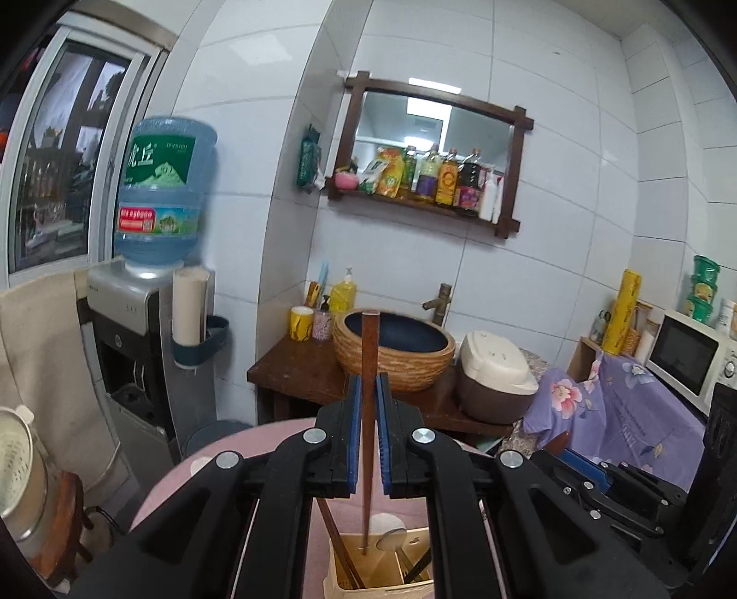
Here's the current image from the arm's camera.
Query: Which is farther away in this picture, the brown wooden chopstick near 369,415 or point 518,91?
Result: Looks like point 518,91.
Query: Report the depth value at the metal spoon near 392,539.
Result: Depth: 213 mm.
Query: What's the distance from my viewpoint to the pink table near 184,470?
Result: 361 mm from the camera.
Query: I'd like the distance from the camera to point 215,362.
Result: The camera is 825 mm from point 215,362.
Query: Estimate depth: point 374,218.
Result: About 1040 mm.
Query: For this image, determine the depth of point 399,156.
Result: Estimated at 895 mm.
